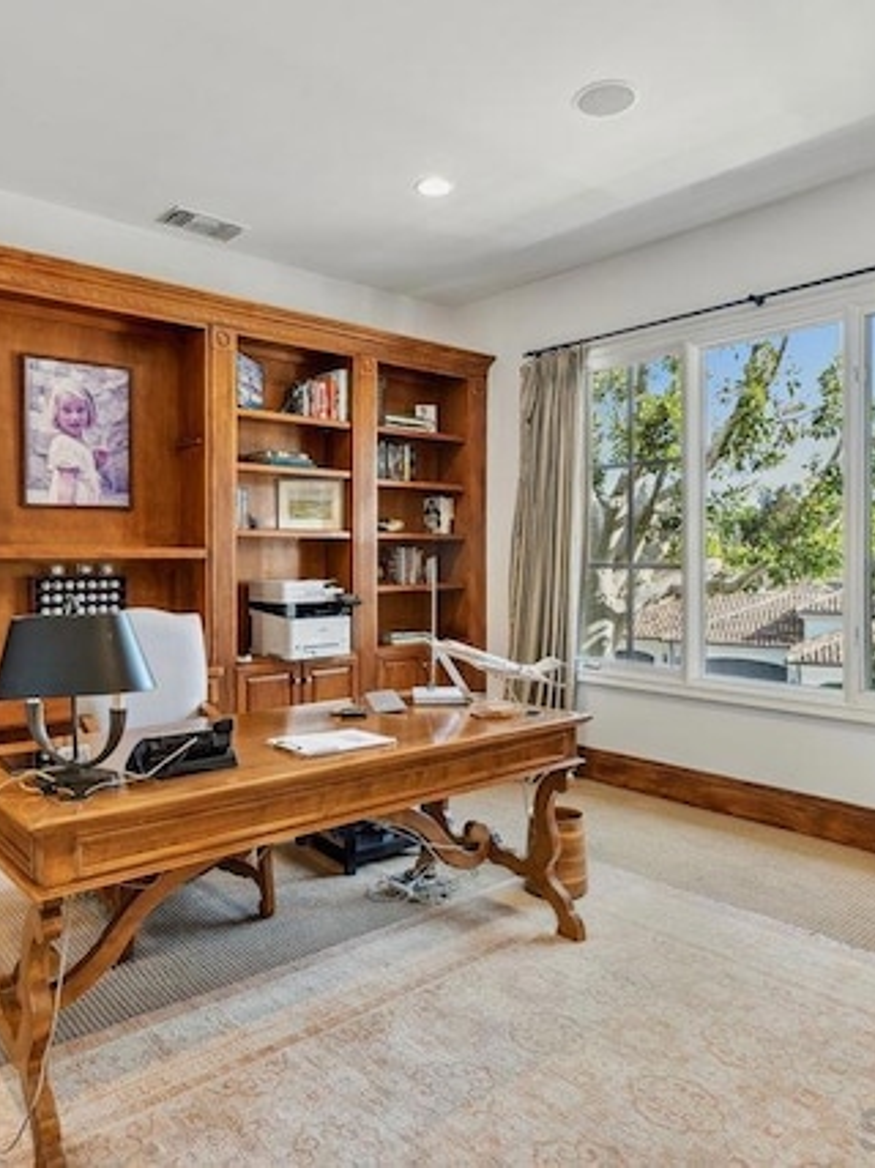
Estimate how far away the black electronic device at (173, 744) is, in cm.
211.3
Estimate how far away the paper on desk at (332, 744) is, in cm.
240.8
